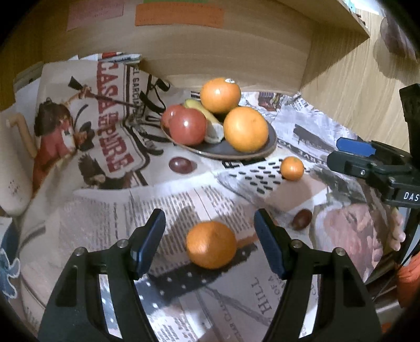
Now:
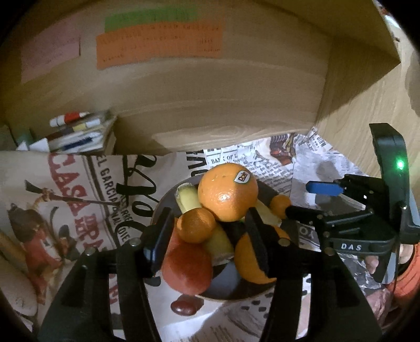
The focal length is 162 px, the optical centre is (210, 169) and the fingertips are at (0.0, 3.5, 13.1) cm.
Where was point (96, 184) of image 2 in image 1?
[127, 87]
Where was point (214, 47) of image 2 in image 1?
[218, 21]
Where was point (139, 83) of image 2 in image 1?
[163, 38]
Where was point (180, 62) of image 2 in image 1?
[194, 28]
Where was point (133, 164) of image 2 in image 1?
[154, 82]
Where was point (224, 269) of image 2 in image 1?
[215, 146]
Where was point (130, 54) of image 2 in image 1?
[159, 18]
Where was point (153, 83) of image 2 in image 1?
[173, 40]
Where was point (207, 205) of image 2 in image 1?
[205, 101]
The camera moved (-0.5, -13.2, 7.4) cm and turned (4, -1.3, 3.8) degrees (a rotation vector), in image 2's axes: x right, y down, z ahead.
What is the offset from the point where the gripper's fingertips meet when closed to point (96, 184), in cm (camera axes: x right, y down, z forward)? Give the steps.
Same point in image 1: (127, 87)
Lens distortion: too large to triangulate
Depth ≈ 16.2 cm
Right of the camera ≈ -13.9 cm
Down from the camera ≈ 1.8 cm
Offset = (right, down, depth) - fingertips = (-13.9, 1.8, 16.2) - (0.0, 3.5, 13.1) = (-13.9, -1.7, 3.1) cm
Between the fingers? no
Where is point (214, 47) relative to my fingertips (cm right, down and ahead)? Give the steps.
Same point in image 1: (218, 21)
Lens distortion: too large to triangulate
Depth ≈ 21.2 cm
Right of the camera ≈ 0.7 cm
Down from the camera ≈ -20.2 cm
Offset = (right, down, depth) - fingertips = (0.7, -20.2, 21.2) - (0.0, 3.5, 13.1) = (0.7, -23.7, 8.1) cm
Between the fingers? no
